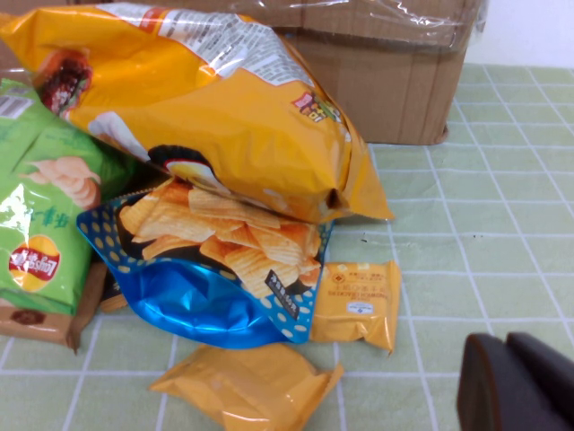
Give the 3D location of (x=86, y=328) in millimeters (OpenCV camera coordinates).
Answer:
(-122, 61, 337)

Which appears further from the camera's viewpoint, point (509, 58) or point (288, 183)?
point (509, 58)

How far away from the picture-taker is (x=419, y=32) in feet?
1.359

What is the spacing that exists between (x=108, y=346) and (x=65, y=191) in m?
0.095

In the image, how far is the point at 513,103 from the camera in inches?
22.32

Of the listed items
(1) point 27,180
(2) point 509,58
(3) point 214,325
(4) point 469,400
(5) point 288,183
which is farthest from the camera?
(2) point 509,58

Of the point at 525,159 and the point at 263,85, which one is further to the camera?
the point at 525,159

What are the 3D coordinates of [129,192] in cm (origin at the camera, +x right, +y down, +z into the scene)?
(-11.4, -2.6, 39.8)

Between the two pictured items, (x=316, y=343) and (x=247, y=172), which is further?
(x=316, y=343)

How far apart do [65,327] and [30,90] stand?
18.7cm

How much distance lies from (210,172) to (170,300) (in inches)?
2.84

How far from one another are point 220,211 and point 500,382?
0.231 meters

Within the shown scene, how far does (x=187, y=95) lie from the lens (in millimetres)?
283

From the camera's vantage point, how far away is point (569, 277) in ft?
1.249

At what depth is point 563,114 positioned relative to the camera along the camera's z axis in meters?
0.553

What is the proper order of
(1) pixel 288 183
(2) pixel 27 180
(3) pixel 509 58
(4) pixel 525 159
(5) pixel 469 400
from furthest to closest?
(3) pixel 509 58 > (4) pixel 525 159 > (2) pixel 27 180 > (1) pixel 288 183 > (5) pixel 469 400

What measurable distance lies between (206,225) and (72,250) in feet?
0.266

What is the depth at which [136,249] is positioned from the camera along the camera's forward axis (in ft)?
0.965

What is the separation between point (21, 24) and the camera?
29.4 centimetres

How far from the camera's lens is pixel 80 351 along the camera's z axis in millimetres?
324

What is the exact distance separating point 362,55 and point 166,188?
0.675 feet

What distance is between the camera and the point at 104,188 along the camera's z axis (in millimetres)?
356

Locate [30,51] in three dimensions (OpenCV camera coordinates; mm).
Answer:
(-142, -99, 306)
